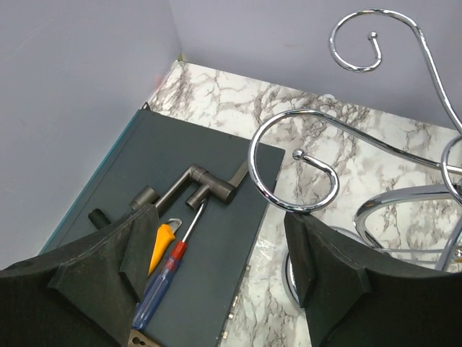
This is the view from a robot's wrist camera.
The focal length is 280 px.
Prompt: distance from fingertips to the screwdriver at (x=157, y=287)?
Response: 27.2 cm

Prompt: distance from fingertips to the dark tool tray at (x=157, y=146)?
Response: 37.6 cm

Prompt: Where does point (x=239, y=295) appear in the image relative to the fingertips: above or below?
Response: below

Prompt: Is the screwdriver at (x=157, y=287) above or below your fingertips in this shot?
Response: below

